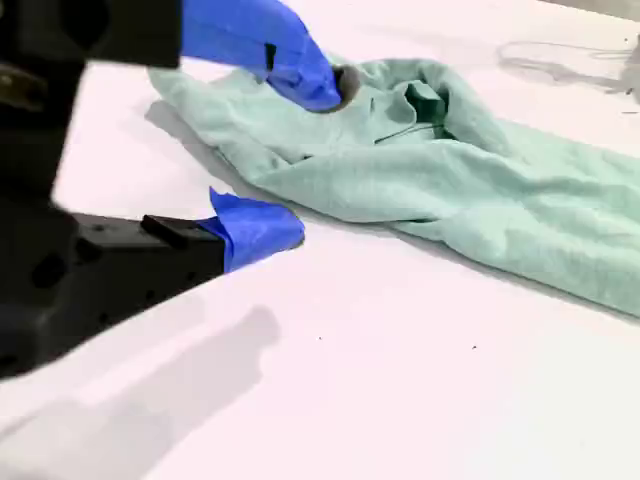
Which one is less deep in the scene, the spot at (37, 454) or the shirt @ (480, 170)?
spot at (37, 454)

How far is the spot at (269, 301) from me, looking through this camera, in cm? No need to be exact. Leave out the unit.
17

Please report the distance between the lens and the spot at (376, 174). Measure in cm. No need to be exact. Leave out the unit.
20

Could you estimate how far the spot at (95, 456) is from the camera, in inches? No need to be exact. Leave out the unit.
5

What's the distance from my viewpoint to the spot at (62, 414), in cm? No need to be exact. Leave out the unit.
14

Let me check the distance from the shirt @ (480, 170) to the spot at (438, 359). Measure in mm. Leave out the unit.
107

